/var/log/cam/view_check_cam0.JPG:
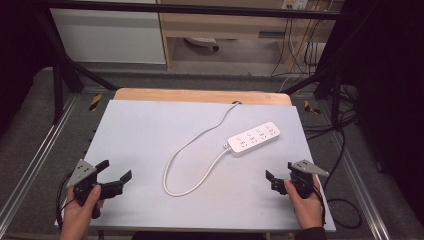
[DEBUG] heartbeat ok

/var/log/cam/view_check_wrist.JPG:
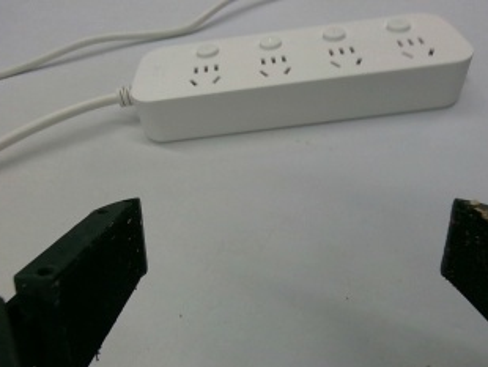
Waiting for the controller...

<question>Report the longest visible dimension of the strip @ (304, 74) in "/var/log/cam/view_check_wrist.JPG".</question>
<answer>19.6 centimetres</answer>
